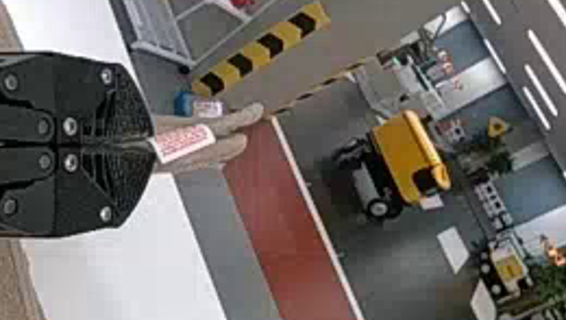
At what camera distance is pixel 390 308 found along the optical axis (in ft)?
11.762

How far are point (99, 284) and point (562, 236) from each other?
15151 millimetres

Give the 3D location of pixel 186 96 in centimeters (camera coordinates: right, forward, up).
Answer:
(-45.5, 226.6, 30.1)

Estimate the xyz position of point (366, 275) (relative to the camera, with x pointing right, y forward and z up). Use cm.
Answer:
(61.9, 346.8, -84.4)

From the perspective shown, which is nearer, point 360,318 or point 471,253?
point 360,318

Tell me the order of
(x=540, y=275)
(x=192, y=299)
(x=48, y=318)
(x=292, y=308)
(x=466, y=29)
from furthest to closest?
(x=466, y=29) → (x=540, y=275) → (x=292, y=308) → (x=192, y=299) → (x=48, y=318)

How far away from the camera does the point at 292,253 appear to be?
2623 millimetres

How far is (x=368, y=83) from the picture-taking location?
6755 millimetres

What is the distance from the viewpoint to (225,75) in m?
2.432

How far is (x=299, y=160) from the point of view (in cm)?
340.9

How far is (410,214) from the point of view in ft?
18.769

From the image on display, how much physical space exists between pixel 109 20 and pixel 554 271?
30.202 ft

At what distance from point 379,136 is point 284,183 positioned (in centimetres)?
152.6

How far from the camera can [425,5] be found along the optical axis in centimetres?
249.4

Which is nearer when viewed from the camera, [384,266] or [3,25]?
[3,25]

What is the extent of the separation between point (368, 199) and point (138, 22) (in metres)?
2.837

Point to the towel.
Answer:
[218, 149]

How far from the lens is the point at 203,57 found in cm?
243.1
